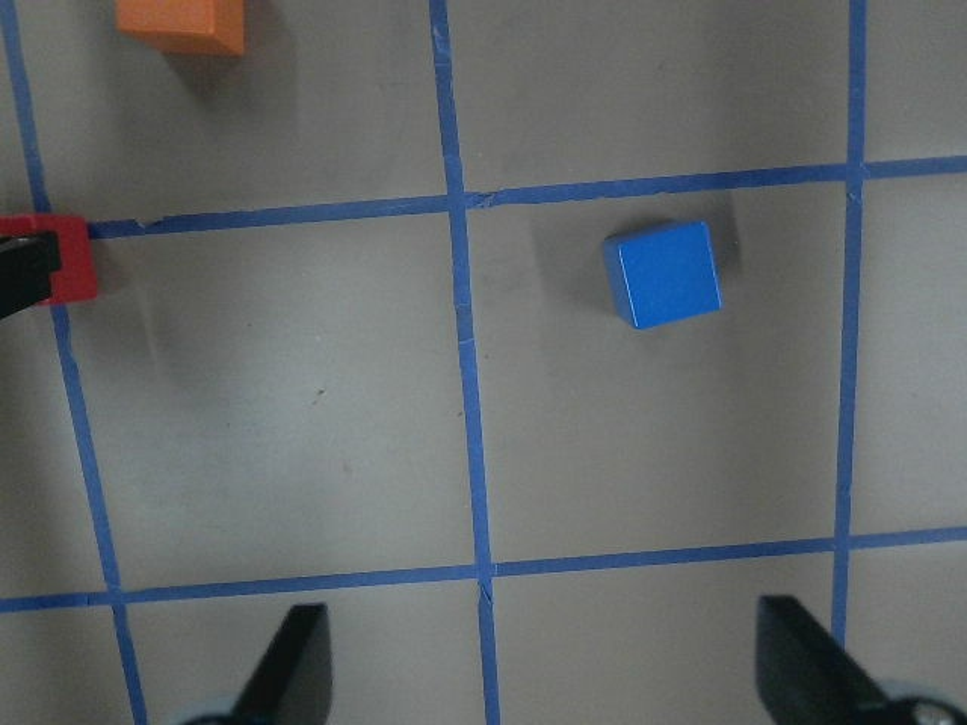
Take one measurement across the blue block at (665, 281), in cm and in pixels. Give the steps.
Real size ≈ 5.2 cm
Endpoints: (652, 227), (675, 321)
Size in the image = sqrt((675 - 652)^2 + (321 - 227)^2) = 97 px
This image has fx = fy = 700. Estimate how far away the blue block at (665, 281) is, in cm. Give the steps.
Depth = focal length * real size / size in the image = 700 * 5.2 / 97 = 37.5 cm
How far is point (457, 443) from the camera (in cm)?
44.8
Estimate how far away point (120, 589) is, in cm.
46.7
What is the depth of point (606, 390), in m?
0.442
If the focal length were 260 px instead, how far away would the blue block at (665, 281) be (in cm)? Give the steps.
Depth = focal length * real size / size in the image = 260 * 5.2 / 97 = 13.9 cm
